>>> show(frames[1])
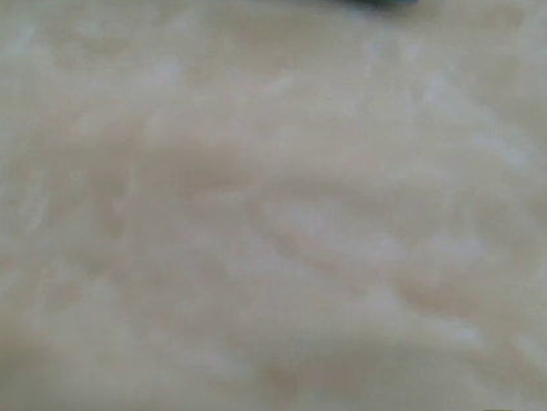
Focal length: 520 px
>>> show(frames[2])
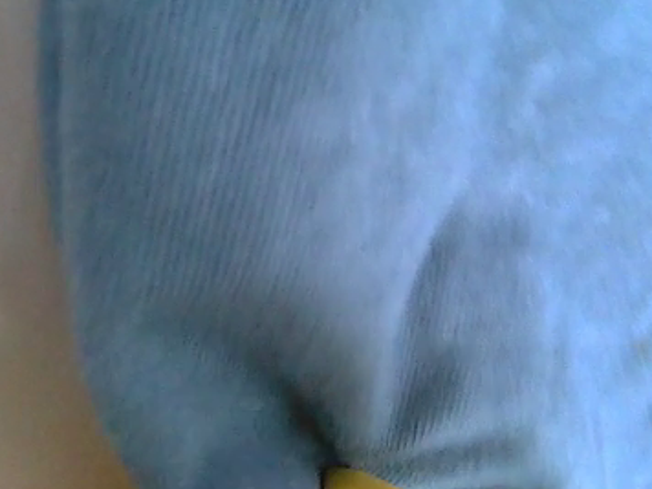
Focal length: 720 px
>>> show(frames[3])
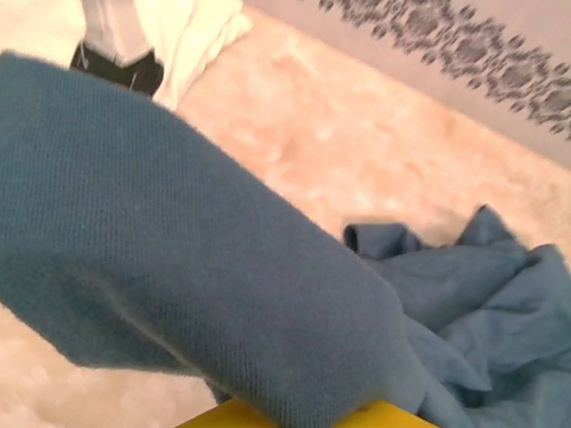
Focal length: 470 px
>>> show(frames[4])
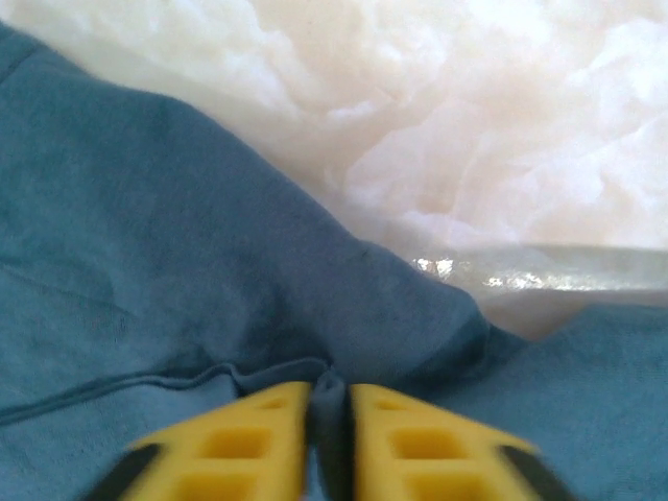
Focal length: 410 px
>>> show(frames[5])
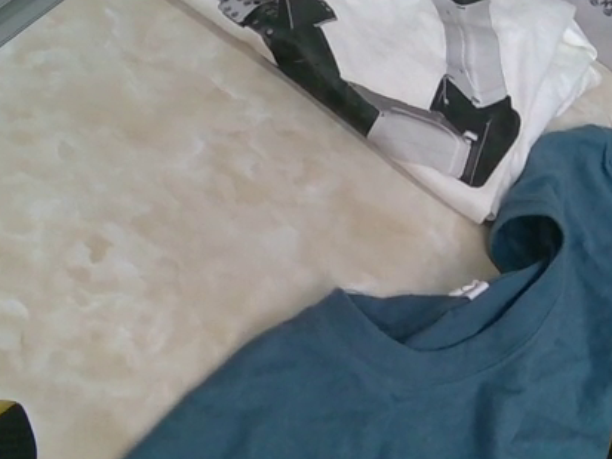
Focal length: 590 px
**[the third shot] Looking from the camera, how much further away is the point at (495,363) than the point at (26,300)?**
About 269 mm.

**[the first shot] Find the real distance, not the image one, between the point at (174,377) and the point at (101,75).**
About 134 mm.

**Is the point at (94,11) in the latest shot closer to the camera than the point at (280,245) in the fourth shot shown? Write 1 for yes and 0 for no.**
0

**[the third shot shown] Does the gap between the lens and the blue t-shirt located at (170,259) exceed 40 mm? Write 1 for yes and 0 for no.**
1

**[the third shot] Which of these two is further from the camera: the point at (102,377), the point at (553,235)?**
The point at (553,235).

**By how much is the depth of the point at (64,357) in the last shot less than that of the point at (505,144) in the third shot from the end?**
286 mm.

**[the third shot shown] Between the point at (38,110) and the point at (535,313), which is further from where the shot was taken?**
The point at (535,313).

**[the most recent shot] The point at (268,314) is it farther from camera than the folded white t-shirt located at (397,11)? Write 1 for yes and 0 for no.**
0

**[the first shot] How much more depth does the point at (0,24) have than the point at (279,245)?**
About 63 mm.

